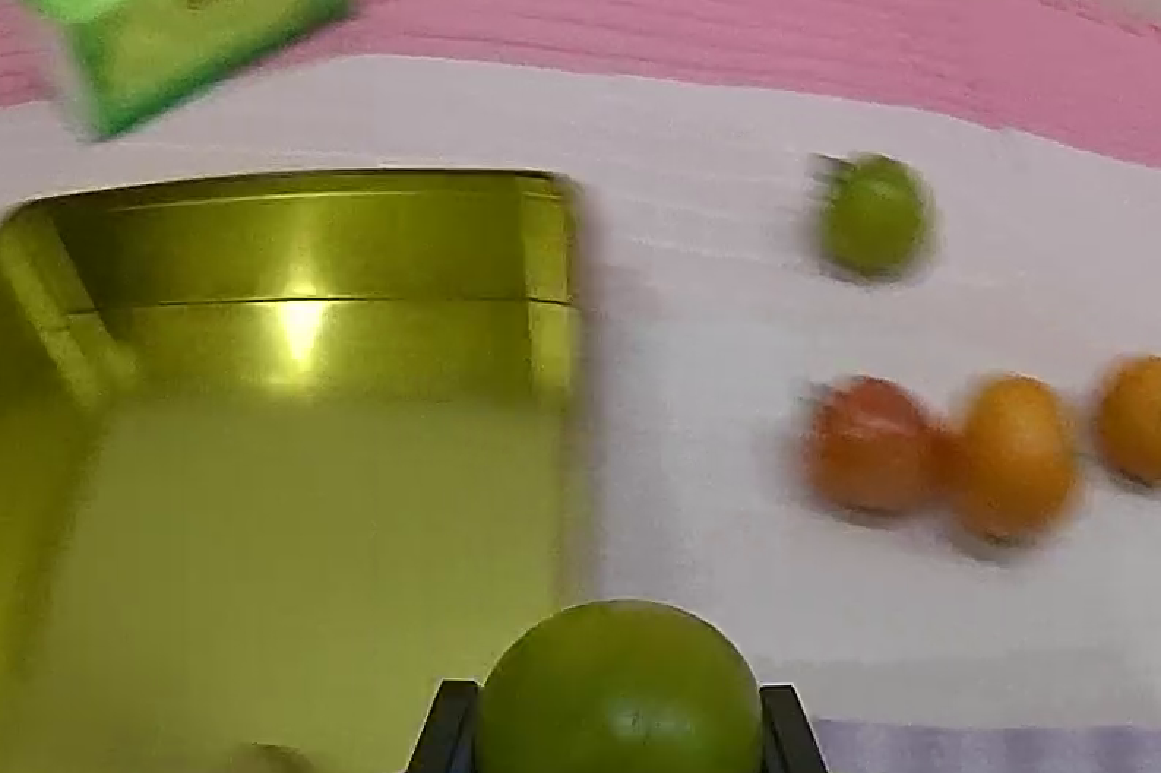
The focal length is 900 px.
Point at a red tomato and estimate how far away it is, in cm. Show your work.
Location: (872, 446)
Edge pixels: (804, 438), (941, 456)
Size in pixels = √((941 - 804)² + (456 - 438)²) = 138 px
Real size ≈ 3.3 cm
Distance from the camera = focal length · real size / size in pixels = 900 · 3.3 / 138 = 21.5 cm
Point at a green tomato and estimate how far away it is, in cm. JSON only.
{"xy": [620, 732], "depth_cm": 9.9}
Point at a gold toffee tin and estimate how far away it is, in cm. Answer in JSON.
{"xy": [171, 535], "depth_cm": 20.4}
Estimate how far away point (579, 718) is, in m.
0.100
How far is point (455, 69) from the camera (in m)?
0.322
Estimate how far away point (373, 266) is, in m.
0.236
